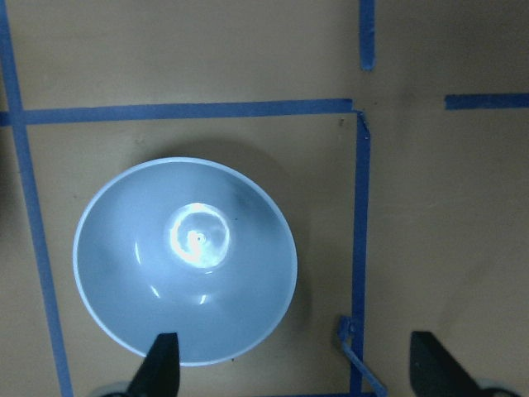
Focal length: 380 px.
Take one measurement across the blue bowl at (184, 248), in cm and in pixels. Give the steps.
True size ≈ 13.9 cm
Opposite edges: (75, 235), (294, 285)
Apparent size = √((294 - 75)² + (285 - 235)²) = 225 px
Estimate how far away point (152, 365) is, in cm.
12.0
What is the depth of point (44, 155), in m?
0.266
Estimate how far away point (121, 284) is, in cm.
27.0
